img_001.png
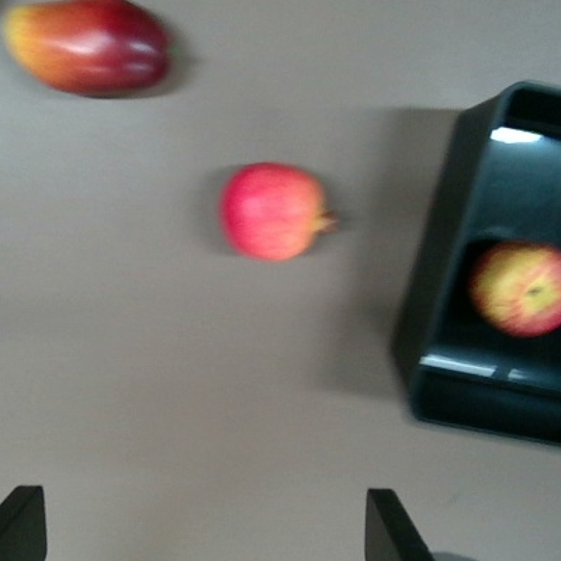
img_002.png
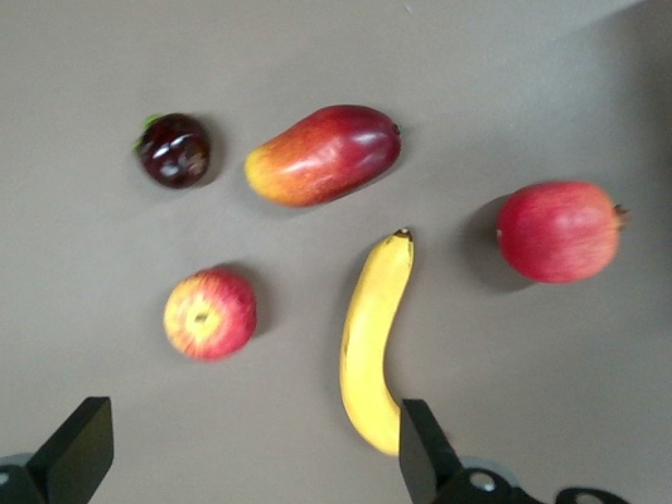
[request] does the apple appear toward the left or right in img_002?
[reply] left
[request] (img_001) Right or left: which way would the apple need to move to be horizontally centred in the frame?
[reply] left
